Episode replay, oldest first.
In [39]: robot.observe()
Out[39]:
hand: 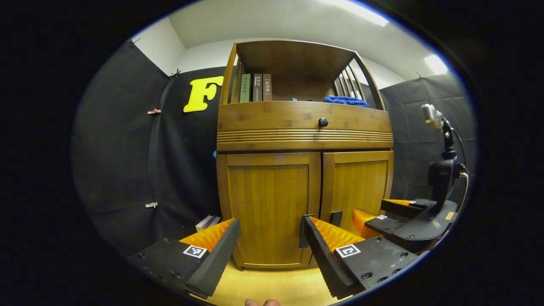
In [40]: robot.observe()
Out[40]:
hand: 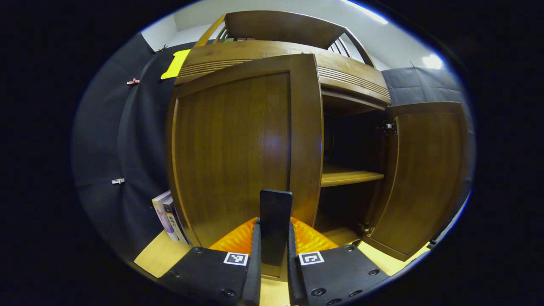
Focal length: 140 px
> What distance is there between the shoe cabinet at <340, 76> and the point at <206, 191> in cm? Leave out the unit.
36.4
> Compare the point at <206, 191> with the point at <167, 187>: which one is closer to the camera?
point at <206, 191>
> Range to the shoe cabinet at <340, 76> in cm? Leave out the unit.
22.0
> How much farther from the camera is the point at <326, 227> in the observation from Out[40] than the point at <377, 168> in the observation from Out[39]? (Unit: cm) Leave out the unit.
15.0
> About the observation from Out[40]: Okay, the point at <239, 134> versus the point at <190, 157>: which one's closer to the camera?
point at <239, 134>
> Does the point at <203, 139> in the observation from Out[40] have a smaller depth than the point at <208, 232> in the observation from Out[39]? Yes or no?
No
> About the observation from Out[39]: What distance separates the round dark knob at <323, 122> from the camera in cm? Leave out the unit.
31.7
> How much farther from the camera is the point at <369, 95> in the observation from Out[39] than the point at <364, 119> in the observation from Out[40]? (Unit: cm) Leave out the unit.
49.7
